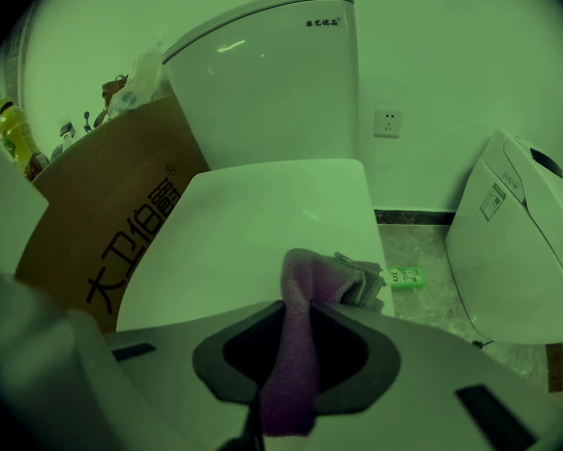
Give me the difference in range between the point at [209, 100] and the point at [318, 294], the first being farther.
about 0.127 m
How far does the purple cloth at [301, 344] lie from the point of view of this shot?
about 0.084 m
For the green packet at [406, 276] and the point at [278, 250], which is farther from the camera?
the green packet at [406, 276]
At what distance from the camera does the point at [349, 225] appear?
about 0.162 m
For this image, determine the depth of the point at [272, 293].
about 0.145 m
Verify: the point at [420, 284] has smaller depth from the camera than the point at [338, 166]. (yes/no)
no
